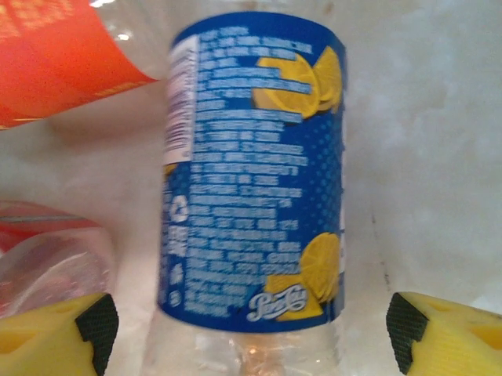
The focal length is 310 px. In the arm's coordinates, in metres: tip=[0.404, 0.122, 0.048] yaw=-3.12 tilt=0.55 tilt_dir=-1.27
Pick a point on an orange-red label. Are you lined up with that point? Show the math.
Orange-red label: pixel (61, 63)
Where the gripper would land: (253, 307)
Offset right in the picture ≈ -0.057 m
Offset up in the picture ≈ 0.075 m
Picture right, in the arm's axes = (cos(yaw), sin(yaw)) = (cos(-3.12), sin(-3.12)) = (-1.000, -0.022)
Picture up, in the arm's axes = (-sin(yaw), cos(yaw)) = (0.022, -1.000)
Move = offset right * picture right + offset up * picture up = -0.057 * (-1.000, -0.022) + 0.075 * (0.022, -1.000) = (0.059, -0.074) m
Goal = tip + move = (0.404, 0.122) + (0.059, -0.074) = (0.463, 0.048) m
Distance to move = sqrt(0.059^2 + (-0.074)^2) = 0.095 m
Lined up (within 0.02 m)? 0.095 >= 0.02, so no
